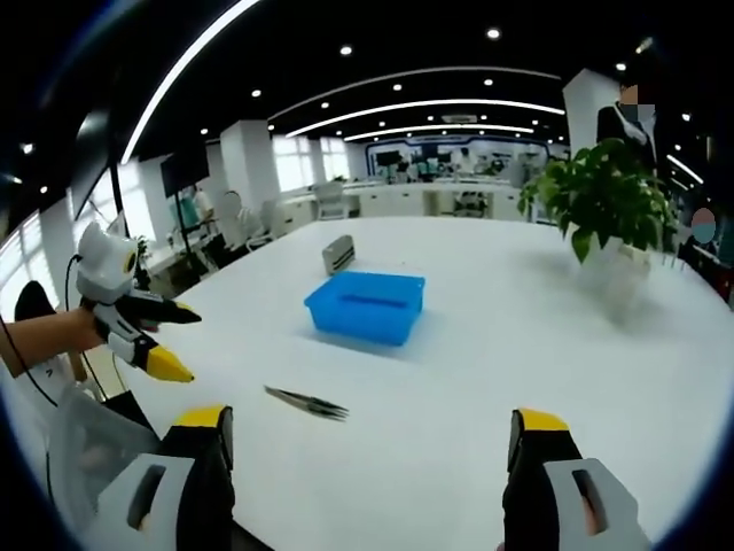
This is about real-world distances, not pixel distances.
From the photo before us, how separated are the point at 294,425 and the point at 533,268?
58.0 cm

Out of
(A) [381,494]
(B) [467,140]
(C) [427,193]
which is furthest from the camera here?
(B) [467,140]

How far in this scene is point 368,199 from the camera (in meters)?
2.794

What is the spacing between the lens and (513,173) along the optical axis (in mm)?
2483

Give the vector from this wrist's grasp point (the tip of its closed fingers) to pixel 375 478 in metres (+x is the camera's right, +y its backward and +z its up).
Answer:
(0.001, -0.047, -0.104)

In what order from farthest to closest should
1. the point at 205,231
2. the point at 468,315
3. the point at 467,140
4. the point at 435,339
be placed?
the point at 467,140, the point at 205,231, the point at 468,315, the point at 435,339

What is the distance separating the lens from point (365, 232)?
0.906m

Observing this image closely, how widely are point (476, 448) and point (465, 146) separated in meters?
6.030

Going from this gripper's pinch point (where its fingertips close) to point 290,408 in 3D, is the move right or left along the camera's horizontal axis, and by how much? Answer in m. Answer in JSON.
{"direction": "left", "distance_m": 0.098}

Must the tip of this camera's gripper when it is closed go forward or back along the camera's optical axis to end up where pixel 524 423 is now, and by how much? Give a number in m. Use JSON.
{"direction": "back", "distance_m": 0.046}

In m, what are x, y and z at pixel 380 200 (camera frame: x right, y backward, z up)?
(0.119, -2.736, 1.111)

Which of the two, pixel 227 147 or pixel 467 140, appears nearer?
pixel 227 147

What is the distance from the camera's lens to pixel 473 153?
14.609 ft

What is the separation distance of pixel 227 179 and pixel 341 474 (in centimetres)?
491.7

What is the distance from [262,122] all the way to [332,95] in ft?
4.529

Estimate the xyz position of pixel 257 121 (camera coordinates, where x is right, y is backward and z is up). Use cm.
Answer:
(-205.1, -322.8, 314.2)

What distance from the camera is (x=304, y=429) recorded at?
0.226m

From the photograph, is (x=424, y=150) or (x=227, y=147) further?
(x=424, y=150)

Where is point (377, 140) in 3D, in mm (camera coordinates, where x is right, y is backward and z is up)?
(196, -5279, 3888)

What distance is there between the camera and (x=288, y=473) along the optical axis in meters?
0.178

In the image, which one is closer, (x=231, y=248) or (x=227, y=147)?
(x=231, y=248)

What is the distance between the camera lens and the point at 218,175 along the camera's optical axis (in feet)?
12.462

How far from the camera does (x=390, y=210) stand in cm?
274.9

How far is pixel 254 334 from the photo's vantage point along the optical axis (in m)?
0.396

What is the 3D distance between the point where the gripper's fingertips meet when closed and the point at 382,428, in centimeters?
12.3

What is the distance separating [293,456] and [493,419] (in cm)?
20.9

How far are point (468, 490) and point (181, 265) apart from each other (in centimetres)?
274.2
